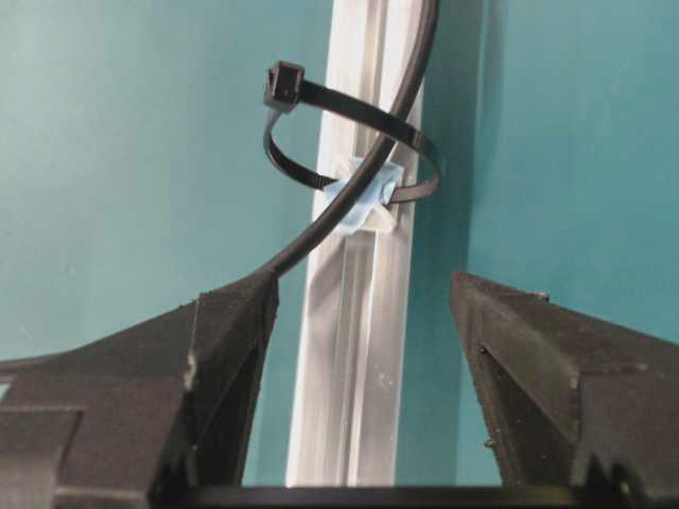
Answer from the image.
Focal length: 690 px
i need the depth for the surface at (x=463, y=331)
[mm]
From the viewpoint of this photo, the surface at (x=463, y=331) is 144 mm away.

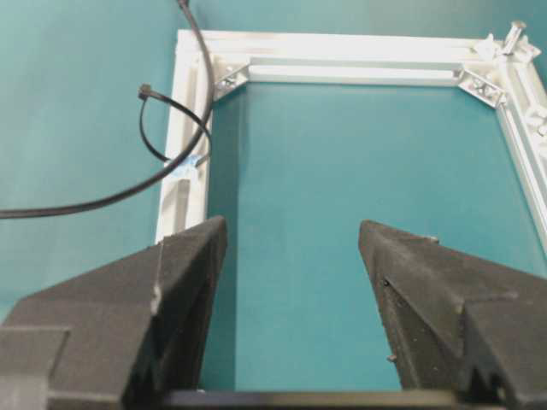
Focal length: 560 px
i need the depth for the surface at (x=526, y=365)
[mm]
From the viewpoint of this photo, the surface at (x=526, y=365) is 78 mm away.

